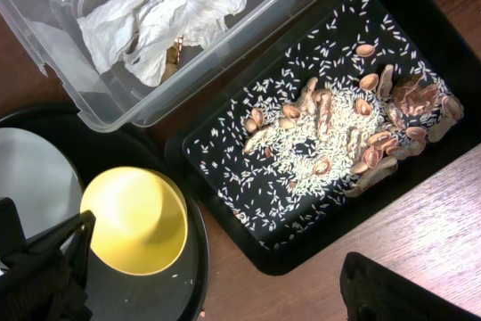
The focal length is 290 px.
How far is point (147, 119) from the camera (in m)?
0.33
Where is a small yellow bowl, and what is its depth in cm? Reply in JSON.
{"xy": [134, 201], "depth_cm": 34.7}
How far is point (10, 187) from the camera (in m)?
0.37
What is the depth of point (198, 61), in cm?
21.9
